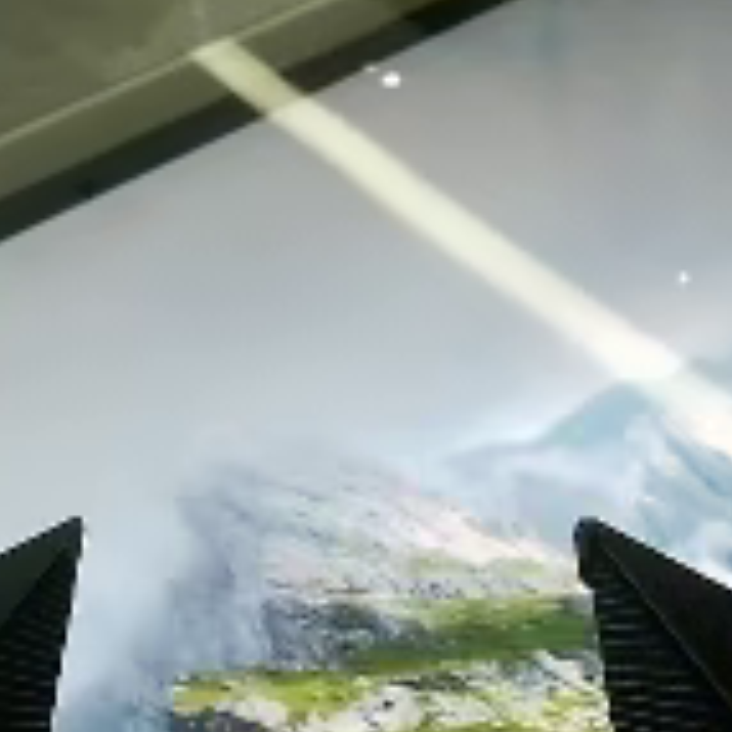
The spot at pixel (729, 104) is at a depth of 0.989 m.
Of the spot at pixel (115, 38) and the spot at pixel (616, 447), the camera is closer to the spot at pixel (616, 447).
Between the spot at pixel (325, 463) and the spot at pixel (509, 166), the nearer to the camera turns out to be the spot at pixel (325, 463).
